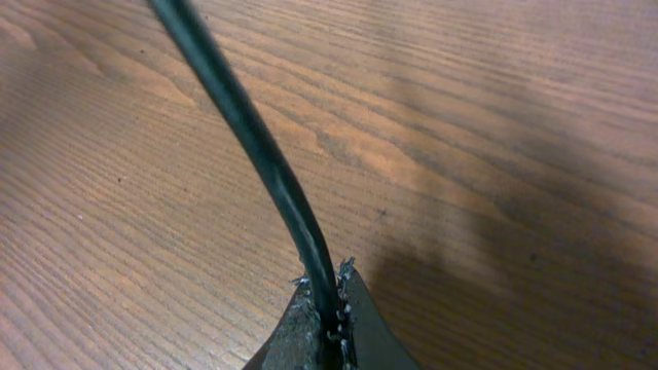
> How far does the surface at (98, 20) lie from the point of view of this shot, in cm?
It's roughly 26.6 centimetres from the lens.
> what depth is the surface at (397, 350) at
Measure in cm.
Somewhere near 5.9 centimetres.
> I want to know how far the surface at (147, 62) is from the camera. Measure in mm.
Roughly 229 millimetres.
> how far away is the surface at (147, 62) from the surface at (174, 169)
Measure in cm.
Best guess: 10.0 centimetres.
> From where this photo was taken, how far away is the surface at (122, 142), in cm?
19.6 centimetres, roughly.
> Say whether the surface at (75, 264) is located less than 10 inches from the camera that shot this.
yes
